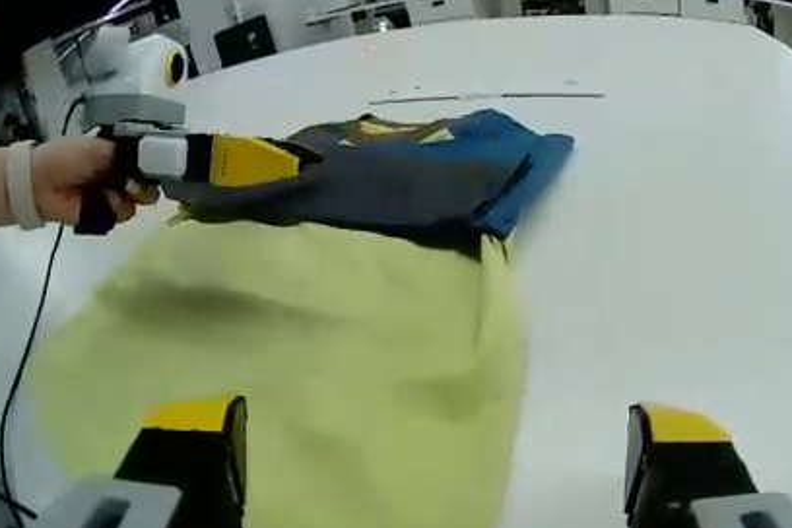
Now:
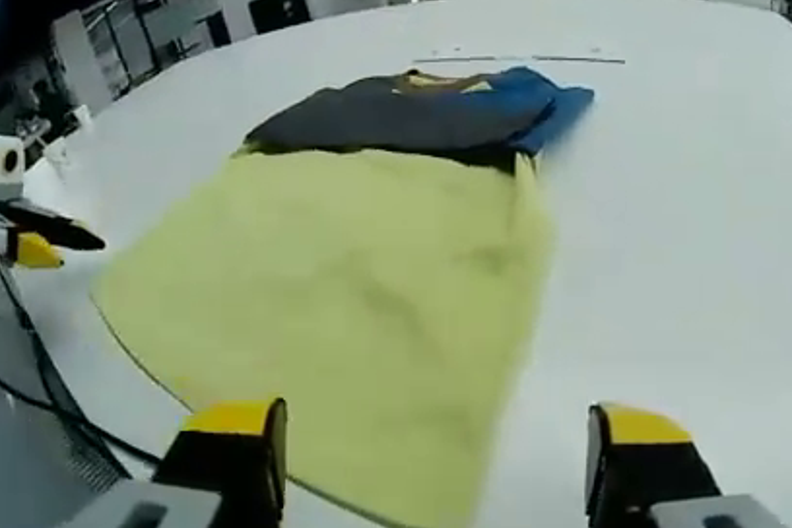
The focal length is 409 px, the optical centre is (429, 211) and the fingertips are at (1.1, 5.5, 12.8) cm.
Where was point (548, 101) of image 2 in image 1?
[522, 157]
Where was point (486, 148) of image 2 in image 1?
[446, 227]
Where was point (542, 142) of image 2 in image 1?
[515, 214]
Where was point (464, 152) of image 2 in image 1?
[420, 231]
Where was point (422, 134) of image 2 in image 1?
[370, 205]
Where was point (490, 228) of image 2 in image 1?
[453, 335]
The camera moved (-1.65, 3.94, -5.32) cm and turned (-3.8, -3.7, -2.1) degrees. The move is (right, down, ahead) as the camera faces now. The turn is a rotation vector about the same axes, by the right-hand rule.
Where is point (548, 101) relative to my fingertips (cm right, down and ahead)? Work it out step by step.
Match in image 1: (522, 157)
Lens distortion: too large to triangulate
Depth ~ 32.7 cm
Right of the camera ~ 10.1 cm
Down from the camera ~ -9.3 cm
From the fingertips = (right, down, depth) - fingertips = (10.1, -9.3, 32.7) - (1.1, 5.5, 12.8) = (9.0, -14.8, 19.9) cm
Between the fingers? no
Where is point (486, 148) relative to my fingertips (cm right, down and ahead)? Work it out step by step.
Match in image 1: (446, 227)
Lens distortion: small
Corrected for the turn = (446, 227) rotated by (3.8, 3.7, 2.1) degrees = (472, 201)
Parallax in y = 201 - 148 = 53 px
Pixels from centre = 201 - 211 = -10 px
Depth = (focal length * move down - pixels from centre * move ahead) / parallax = (409 * 3.94 - (-10) * (-5.32)) / 53 = (1611.46 - 53.2) / 53 = 1558.26 / 53 = 29.4 cm
Right of the camera = (x - centre x) * depth / focal length = (486 - 429) * 29.4 / 409 = 4.1 cm
Down from the camera = (y - centre y) * depth / focal length = (148 - 211) * 29.4 / 409 = -4.5 cm
From the fingertips = (right, down, depth) - fingertips = (4.1, -4.5, 29.4) - (1.1, 5.5, 12.8) = (3.0, -10.0, 16.6) cm
Between the fingers? no
